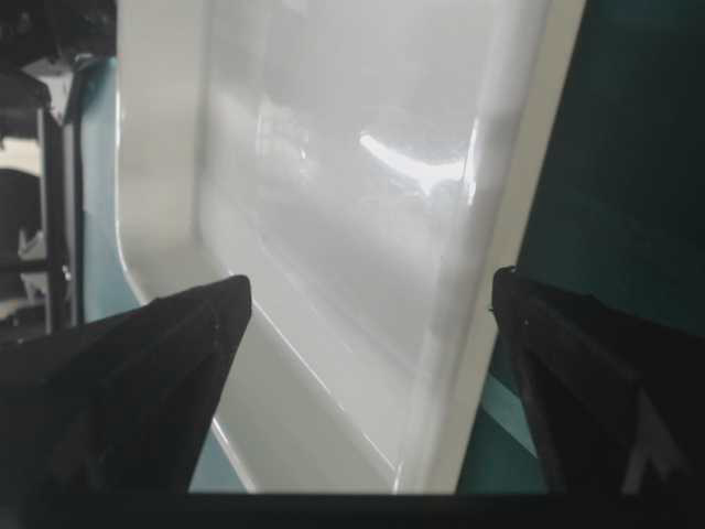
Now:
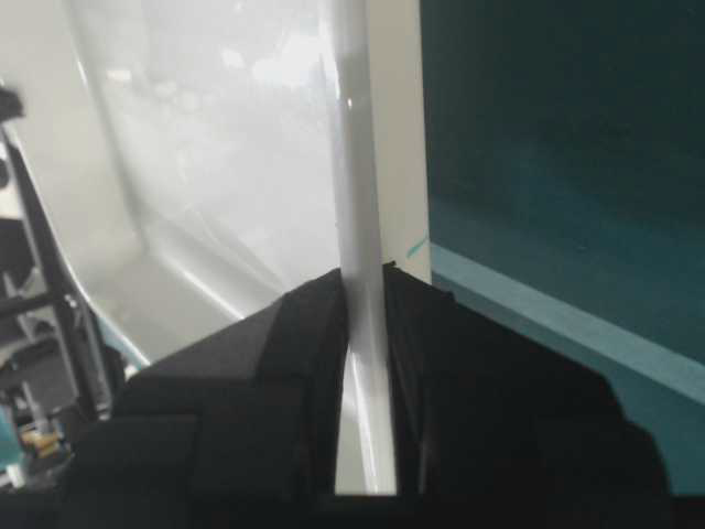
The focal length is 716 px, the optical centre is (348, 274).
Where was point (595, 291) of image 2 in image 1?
hidden
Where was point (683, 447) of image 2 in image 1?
out of view
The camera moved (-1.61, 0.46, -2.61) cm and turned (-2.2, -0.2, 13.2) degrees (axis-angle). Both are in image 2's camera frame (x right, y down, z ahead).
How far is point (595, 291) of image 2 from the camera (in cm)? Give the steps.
In image 1: hidden, so can't triangulate
Depth by eye ≈ 21.1 cm
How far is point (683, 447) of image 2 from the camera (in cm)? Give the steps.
In image 1: out of view, so can't triangulate
Depth by eye ≈ 20.4 cm
